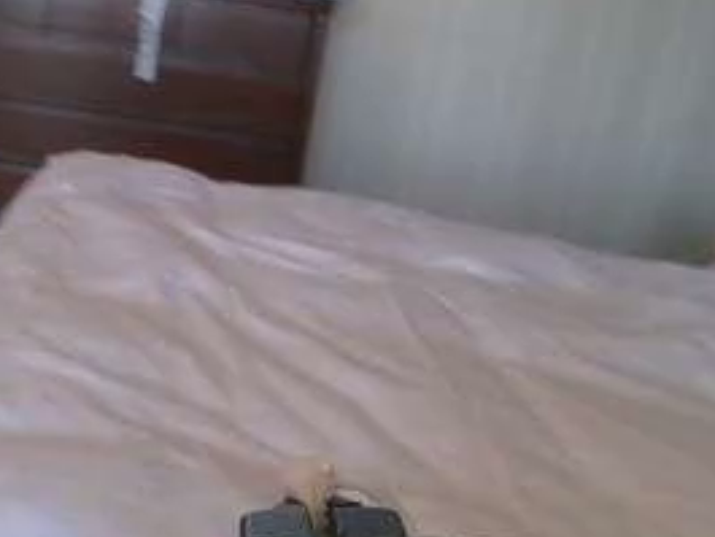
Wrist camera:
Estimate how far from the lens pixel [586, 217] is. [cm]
Its depth is about 372.7 cm.
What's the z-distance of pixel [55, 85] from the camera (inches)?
Around 112.7 in.
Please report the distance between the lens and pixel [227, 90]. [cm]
Approximately 294.7 cm.
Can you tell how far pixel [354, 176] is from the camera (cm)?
Close to 356.4 cm.
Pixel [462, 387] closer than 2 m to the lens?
yes
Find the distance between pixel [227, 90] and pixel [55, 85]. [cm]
About 47.5 cm.
